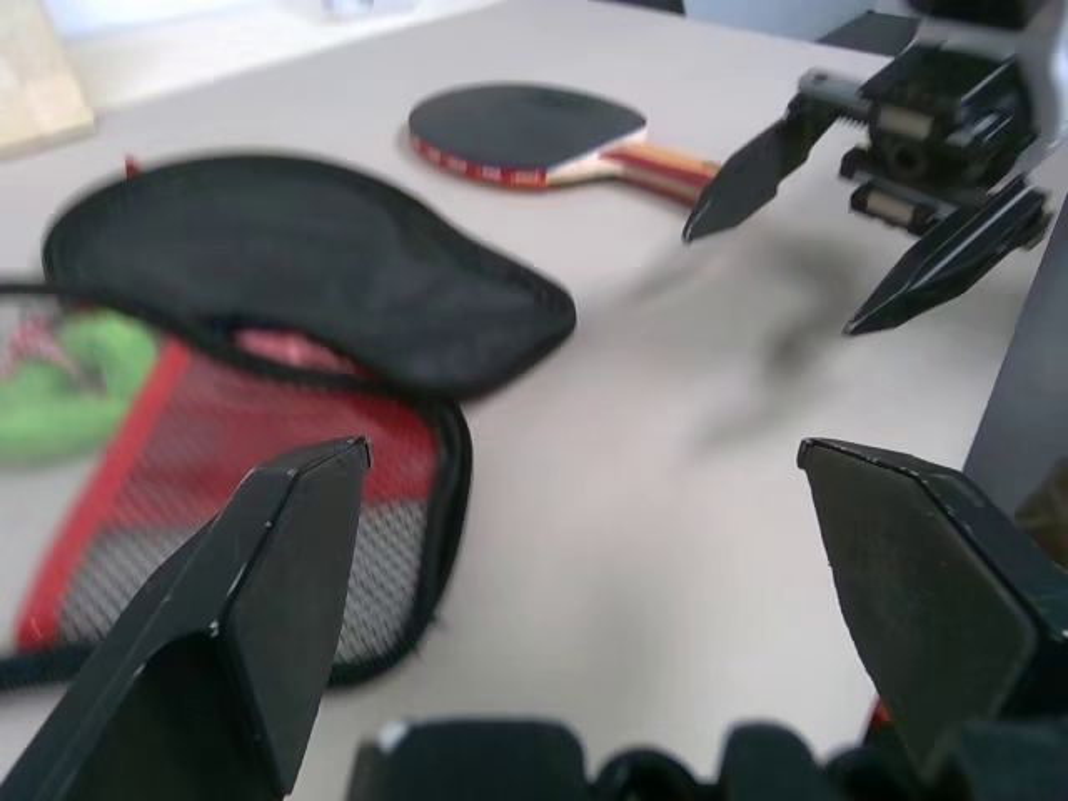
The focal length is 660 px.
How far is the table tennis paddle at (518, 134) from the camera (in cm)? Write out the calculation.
True size ≈ 16.5 cm
Opposite edges: (410, 124), (661, 149)
Apparent size = √((661 − 410)² + (149 − 124)²) = 252 px
Depth = focal length × true size ÷ apparent size = 660 × 16.5 ÷ 252 = 43.2 cm
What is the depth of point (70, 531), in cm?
20.2
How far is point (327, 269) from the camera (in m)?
0.309
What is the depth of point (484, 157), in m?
0.401
